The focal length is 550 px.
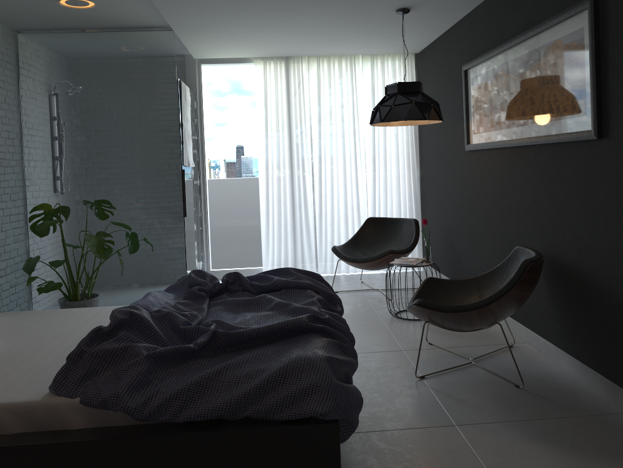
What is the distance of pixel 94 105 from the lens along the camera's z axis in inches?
193

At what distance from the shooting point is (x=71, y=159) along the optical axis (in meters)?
4.95

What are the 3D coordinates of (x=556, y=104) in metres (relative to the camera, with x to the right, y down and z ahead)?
(1.43, -0.75, 3.17)

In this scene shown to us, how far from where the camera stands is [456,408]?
9.46 feet

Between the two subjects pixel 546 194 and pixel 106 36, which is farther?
pixel 106 36

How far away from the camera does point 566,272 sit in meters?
3.24

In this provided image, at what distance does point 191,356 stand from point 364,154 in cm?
433

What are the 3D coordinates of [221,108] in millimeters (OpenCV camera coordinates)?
(-1021, -1425, 6206)

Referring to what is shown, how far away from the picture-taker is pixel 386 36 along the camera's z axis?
17.1 ft

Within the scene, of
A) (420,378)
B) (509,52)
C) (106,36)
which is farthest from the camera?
(106,36)

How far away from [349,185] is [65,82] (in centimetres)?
311

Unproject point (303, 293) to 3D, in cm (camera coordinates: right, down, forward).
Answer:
(-4, 31, 299)

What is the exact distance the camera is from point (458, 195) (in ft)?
16.6

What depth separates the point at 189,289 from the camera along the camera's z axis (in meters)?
3.21

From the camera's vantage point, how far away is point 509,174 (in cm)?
390

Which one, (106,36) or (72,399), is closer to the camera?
(72,399)

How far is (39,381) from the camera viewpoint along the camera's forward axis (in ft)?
7.46

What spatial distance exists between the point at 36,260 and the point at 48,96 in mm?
1660

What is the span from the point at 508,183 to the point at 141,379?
2.89 metres

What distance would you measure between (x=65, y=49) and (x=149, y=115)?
3.09ft

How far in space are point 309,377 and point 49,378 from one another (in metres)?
1.07

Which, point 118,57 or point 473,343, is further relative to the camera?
point 118,57

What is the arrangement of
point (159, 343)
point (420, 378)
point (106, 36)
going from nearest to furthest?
point (159, 343)
point (420, 378)
point (106, 36)
